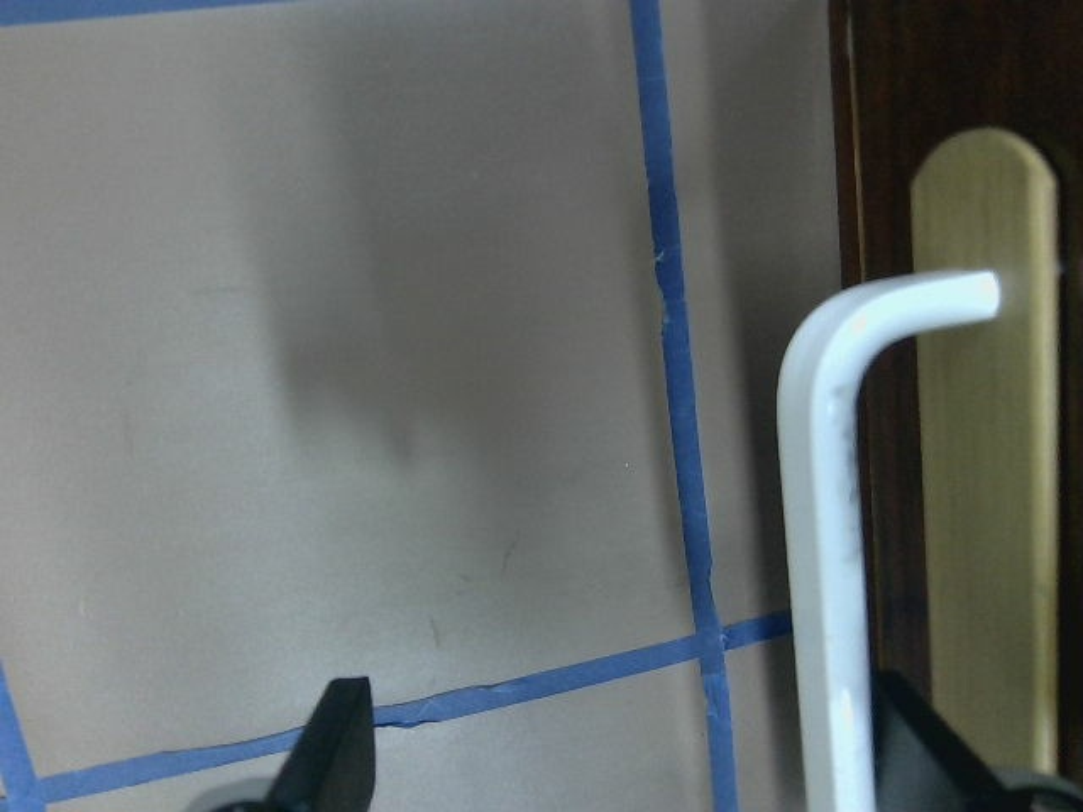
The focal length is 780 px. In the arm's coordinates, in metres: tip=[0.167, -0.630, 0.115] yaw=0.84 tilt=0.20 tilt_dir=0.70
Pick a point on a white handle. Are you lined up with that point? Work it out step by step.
White handle: pixel (863, 320)
Where the gripper would land: (517, 526)
Gap right in the picture ≈ 0.051 m
Gap up in the picture ≈ 0.074 m
Picture right, in the arm's axes = (cos(yaw), sin(yaw)) = (cos(0.84), sin(0.84)) = (0.667, 0.745)
Picture up, in the arm's axes = (-sin(yaw), cos(yaw)) = (-0.745, 0.667)
Move = gap right × picture right + gap up × picture up = 0.051 × (0.667, 0.745) + 0.074 × (-0.745, 0.667) = (-0.021, 0.087) m
New position = tip + move = (0.167, -0.630) + (-0.021, 0.087) = (0.146, -0.543) m
Length of the move = √((-0.021)² + 0.087²) = 0.089 m
Lined up (within 0.02 m)? 0.089 ≥ 0.02, so no
